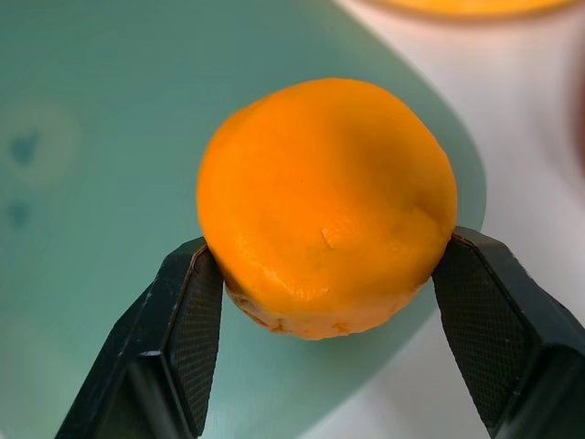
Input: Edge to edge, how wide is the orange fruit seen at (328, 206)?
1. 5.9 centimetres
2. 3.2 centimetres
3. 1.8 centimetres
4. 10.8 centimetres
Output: 1
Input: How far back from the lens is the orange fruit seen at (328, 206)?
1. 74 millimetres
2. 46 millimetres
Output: 1
